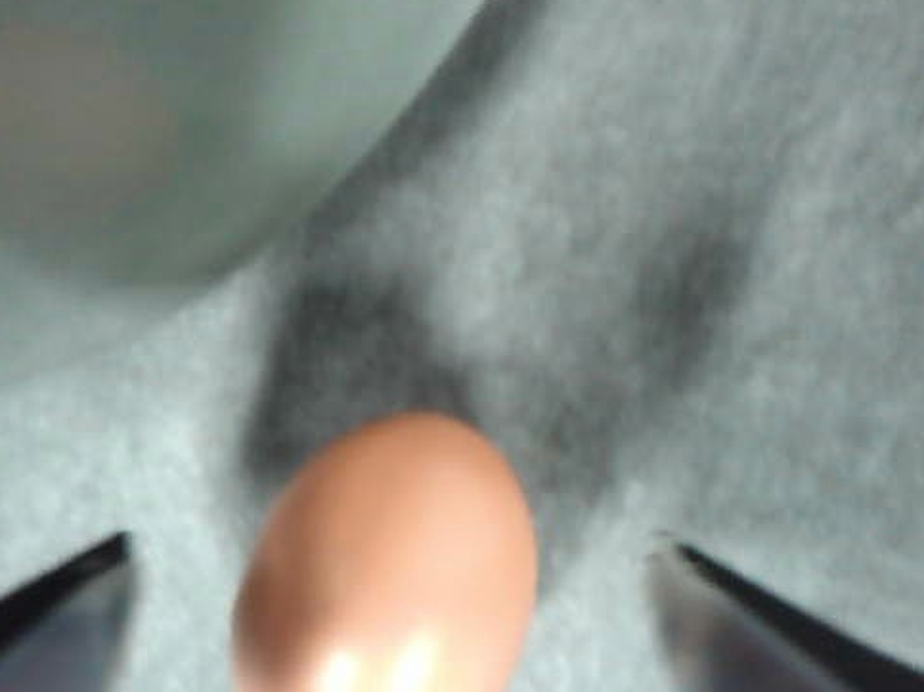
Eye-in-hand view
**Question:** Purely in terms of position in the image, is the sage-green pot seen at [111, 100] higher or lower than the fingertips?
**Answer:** higher

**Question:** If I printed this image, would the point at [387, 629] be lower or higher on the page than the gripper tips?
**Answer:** lower

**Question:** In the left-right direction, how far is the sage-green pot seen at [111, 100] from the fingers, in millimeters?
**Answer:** 17 left

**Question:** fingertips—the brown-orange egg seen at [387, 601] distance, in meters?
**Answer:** 0.018

